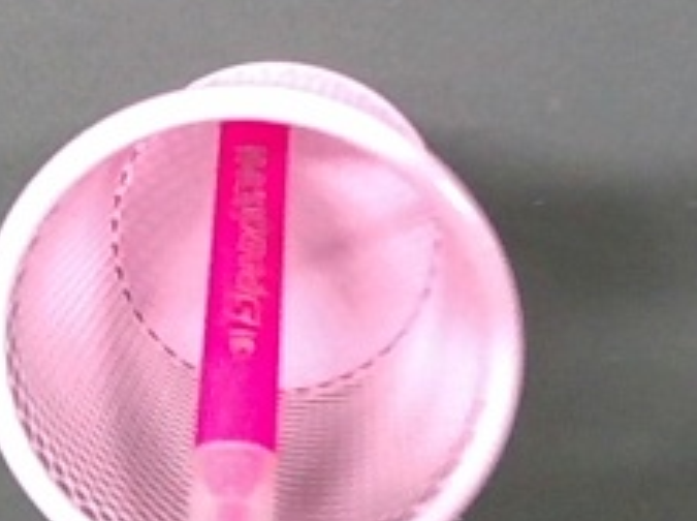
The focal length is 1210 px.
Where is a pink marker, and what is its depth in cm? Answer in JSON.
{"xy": [230, 513], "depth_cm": 20.4}
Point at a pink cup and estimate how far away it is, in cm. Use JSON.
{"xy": [404, 320], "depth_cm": 28.8}
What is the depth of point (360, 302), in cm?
28.9
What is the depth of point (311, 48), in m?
0.28
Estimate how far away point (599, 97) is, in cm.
28.1
